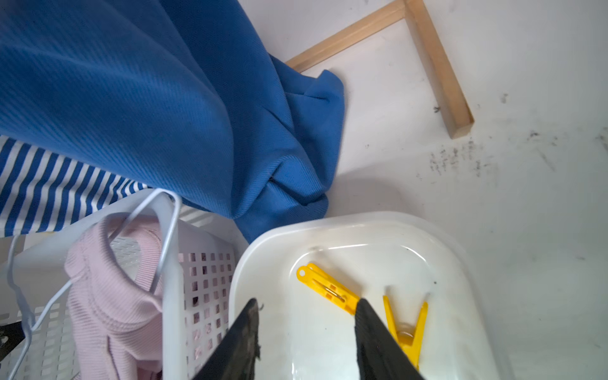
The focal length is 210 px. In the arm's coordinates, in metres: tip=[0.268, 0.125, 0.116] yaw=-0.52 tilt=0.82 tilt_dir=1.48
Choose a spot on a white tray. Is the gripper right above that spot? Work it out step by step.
White tray: pixel (457, 264)
Going straight down, the gripper lands at: (354, 280)
Offset right in the image ≈ 0.067 m
Offset up in the image ≈ 0.018 m
Image right, in the arm's axes = (cos(yaw), sin(yaw)) = (cos(-0.52), sin(-0.52)) = (0.868, -0.497)
Image up, in the arm's axes = (-sin(yaw), cos(yaw)) = (0.497, 0.868)
Move = offset right × image right + offset up × image up = 0.067 × (0.868, -0.497) + 0.018 × (0.497, 0.868) = (0.067, -0.018) m
Target = tip + move = (0.268, 0.125) + (0.067, -0.018) = (0.335, 0.107) m
Length of the move = √(0.067² + (-0.018)²) = 0.069 m
Lined up (within 0.02 m)? 0.069 ≥ 0.02, so no
